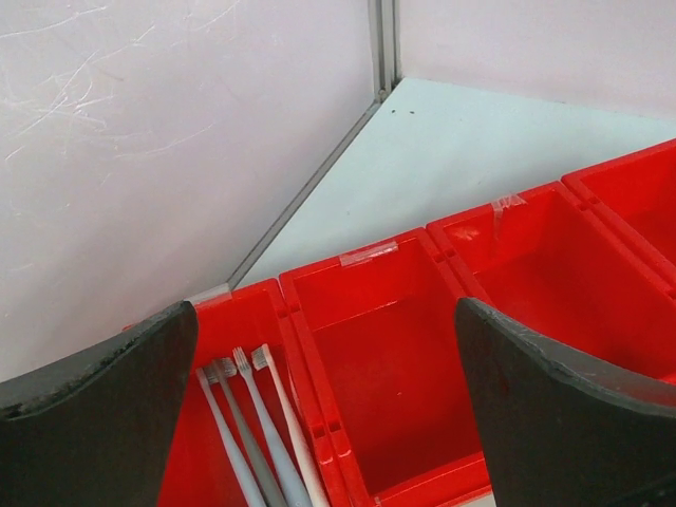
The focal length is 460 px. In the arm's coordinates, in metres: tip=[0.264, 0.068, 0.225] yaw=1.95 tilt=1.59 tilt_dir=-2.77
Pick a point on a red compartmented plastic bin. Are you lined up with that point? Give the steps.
Red compartmented plastic bin: pixel (373, 298)
Going straight down, the gripper lands at: (374, 487)
Error right in the image ≈ 0.011 m
Error up in the image ≈ 0.142 m
Image right, in the arm's axes = (cos(yaw), sin(yaw)) = (cos(1.95), sin(1.95)) = (-0.370, 0.929)
Image up, in the arm's axes = (-sin(yaw), cos(yaw)) = (-0.929, -0.370)
Move = error right × image right + error up × image up = 0.011 × (-0.370, 0.929) + 0.142 × (-0.929, -0.370) = (-0.136, -0.042) m
Goal = tip + move = (0.264, 0.068) + (-0.136, -0.042) = (0.128, 0.026) m
Length of the move = √((-0.136)² + (-0.042)²) = 0.142 m
Lined up (within 0.02 m)? 0.142 ≥ 0.02, so no
